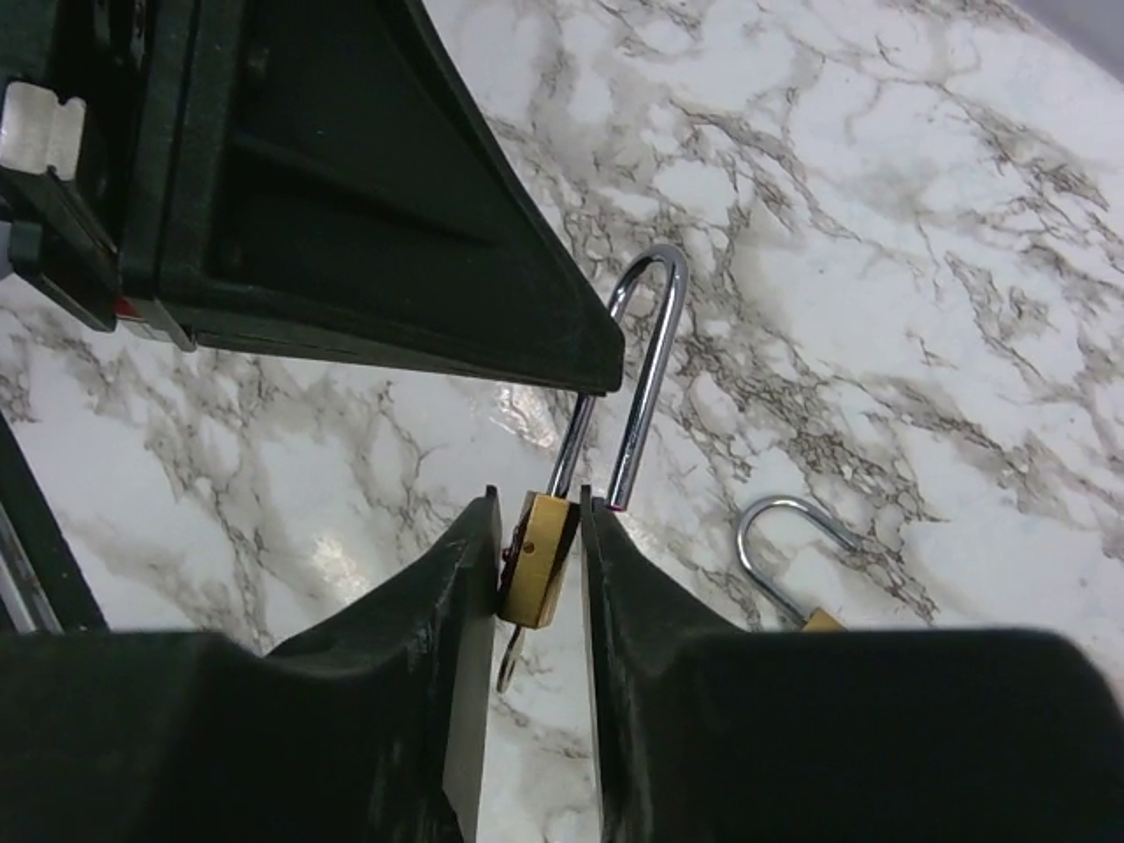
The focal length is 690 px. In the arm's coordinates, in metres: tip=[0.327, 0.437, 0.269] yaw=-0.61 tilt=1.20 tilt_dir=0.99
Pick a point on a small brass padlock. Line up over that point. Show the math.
Small brass padlock: at (545, 534)
Spot straight below the gripper: (538, 516)
Error right in the image ≈ 0.004 m
Error up in the image ≈ -0.007 m
Image right, in the arm's axes = (cos(yaw), sin(yaw)) = (cos(-0.61), sin(-0.61)) = (0.820, -0.573)
Image up, in the arm's axes = (-sin(yaw), cos(yaw)) = (0.573, 0.820)
Move = error right × image right + error up × image up = 0.004 × (0.820, -0.573) + (-0.007) × (0.573, 0.820) = (-0.001, -0.008) m
New position = tip + move = (0.327, 0.437) + (-0.001, -0.008) = (0.326, 0.429) m
Distance to move = √((-0.001)² + (-0.008)²) = 0.008 m
Lined up before the move (within 0.02 m)? 0.008 < 0.02, so yes
